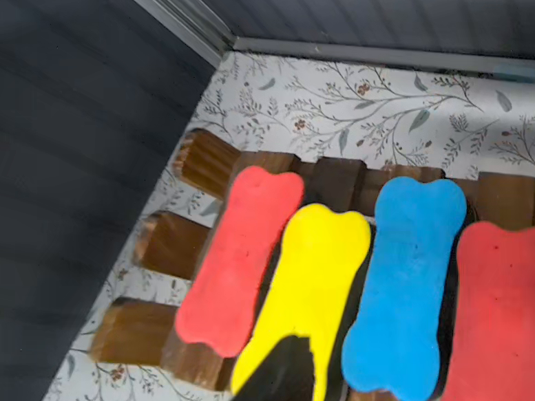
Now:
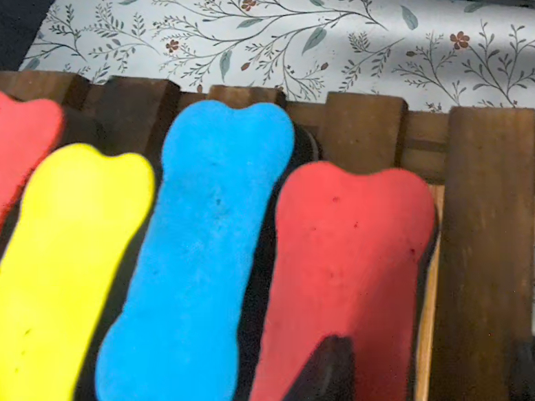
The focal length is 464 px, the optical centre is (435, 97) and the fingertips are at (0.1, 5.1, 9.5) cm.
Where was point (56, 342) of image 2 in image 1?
[312, 337]
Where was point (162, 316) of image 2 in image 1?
[383, 323]
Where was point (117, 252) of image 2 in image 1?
[349, 278]
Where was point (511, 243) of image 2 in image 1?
out of view
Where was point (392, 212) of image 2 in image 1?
out of view
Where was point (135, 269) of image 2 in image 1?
[362, 290]
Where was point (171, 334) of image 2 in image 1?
[391, 335]
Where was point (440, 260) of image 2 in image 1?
out of view
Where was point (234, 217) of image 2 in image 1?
[428, 257]
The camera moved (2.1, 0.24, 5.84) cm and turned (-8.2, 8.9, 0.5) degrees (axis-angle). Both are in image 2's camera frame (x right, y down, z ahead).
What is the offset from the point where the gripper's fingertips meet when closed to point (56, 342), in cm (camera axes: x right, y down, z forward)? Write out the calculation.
Same point in image 1: (312, 337)
Lens distortion: small
Without the rotation = (312, 337) rotated by (8.2, -8.9, -0.5) degrees = (243, 269)
Parallax in x = 243 - 56 = 187 px
Pixels from centre = 243 - 435 = -192 px
Depth = (focal length · move right - pixels from centre · move ahead) / parallax = (464 · 2.1 - (-192) · 5.84) / 187 = (974.4 - (-1121.28)) / 187 = 2095.68 / 187 = 11.2 cm
Right of the camera ≈ -9.1 cm
Down from the camera ≈ 5.6 cm
Offset = (right, down, depth) - fingertips = (-9.1, 5.6, 11.2) - (0.1, 5.1, 9.5) = (-9.2, 0.5, 1.7) cm
Between the fingers? no
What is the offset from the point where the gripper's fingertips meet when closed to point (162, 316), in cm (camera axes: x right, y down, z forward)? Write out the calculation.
Same point in image 1: (383, 323)
Lens distortion: small
Without the rotation = (383, 323) rotated by (8.2, -8.9, -0.5) degrees = (315, 251)
Parallax in x = 315 - 162 = 153 px
Pixels from centre = 315 - 435 = -120 px
Depth = (focal length · move right - pixels from centre · move ahead) / parallax = (464 · 2.1 - (-120) · 5.84) / 153 = (974.4 - (-700.8)) / 153 = 1675.2 / 153 = 10.9 cm
Right of the camera ≈ -6.4 cm
Down from the camera ≈ 4.9 cm
Offset = (right, down, depth) - fingertips = (-6.4, 4.9, 10.9) - (0.1, 5.1, 9.5) = (-6.5, -0.2, 1.4) cm
Between the fingers? no
